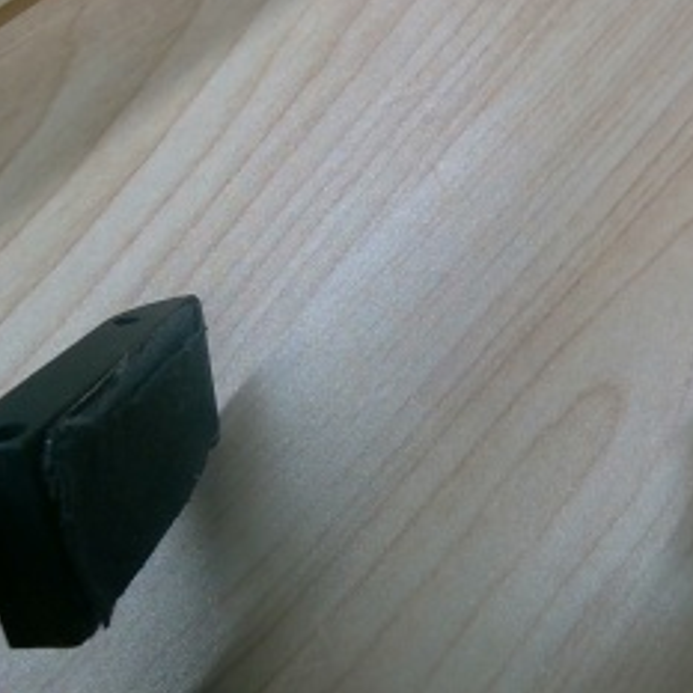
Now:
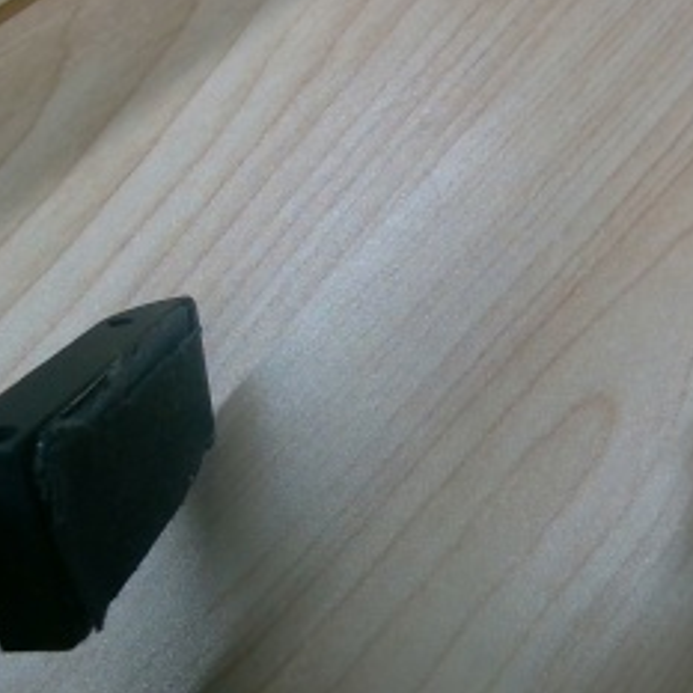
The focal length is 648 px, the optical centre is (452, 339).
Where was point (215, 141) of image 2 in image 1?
[221, 136]
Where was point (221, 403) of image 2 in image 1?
[231, 395]
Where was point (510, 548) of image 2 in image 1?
[519, 535]
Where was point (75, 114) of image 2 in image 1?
[82, 111]
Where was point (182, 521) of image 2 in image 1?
[194, 513]
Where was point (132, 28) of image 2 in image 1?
[137, 25]
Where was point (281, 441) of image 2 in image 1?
[291, 432]
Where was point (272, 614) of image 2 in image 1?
[284, 602]
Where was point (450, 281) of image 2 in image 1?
[457, 272]
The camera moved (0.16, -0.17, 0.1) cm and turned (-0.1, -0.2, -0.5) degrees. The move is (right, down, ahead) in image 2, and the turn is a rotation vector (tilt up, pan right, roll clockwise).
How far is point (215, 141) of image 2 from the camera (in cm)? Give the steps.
In image 1: (221, 136)
Lens distortion: small
Without the rotation = (221, 136) rotated by (0.1, 0.2, 0.5) degrees = (225, 133)
Parallax in x = 225 - 215 = 10 px
Pixels from centre = 225 - 452 = -227 px
Depth = (focal length · move right - pixels from centre · move ahead) / parallax = (648 · 0.16 - (-227) · 0.1) / 10 = (103.68 - (-22.7)) / 10 = 126.38 / 10 = 12.6 cm
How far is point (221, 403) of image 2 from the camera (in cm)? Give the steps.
In image 1: (231, 395)
Lens distortion: small
Without the rotation = (231, 395) rotated by (0.1, 0.2, 0.5) degrees = (233, 392)
Parallax in x = 233 - 221 = 12 px
Pixels from centre = 233 - 452 = -219 px
Depth = (focal length · move right - pixels from centre · move ahead) / parallax = (648 · 0.16 - (-219) · 0.1) / 12 = (103.68 - (-21.9)) / 12 = 125.58 / 12 = 10.5 cm
